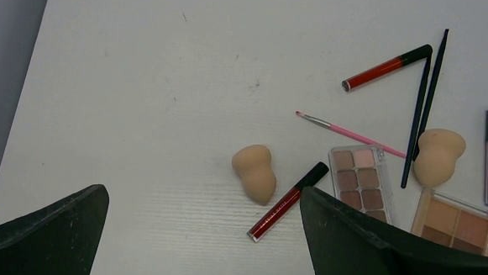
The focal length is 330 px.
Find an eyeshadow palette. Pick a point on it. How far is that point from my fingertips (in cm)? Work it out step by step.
Where the fingertips would meet: pixel (203, 192), depth ≈ 14.9 cm
Eyeshadow palette: pixel (359, 178), depth ≈ 32.5 cm
Forward = object depth − fingertip depth = 32.5 − 14.9 = 17.6 cm
Right of the fingertips ≈ 14.9 cm
Down from the fingertips ≈ 0.7 cm
Total distance = √(forward² + right² + down²) = √(17.6² + 14.9² + 0.7²) = 23.1 cm
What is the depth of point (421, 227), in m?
0.304
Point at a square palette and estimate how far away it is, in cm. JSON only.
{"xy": [448, 221], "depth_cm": 30.4}
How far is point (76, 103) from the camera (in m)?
0.389
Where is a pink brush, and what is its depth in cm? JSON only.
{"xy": [322, 124], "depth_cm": 34.7}
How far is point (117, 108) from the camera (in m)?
0.381
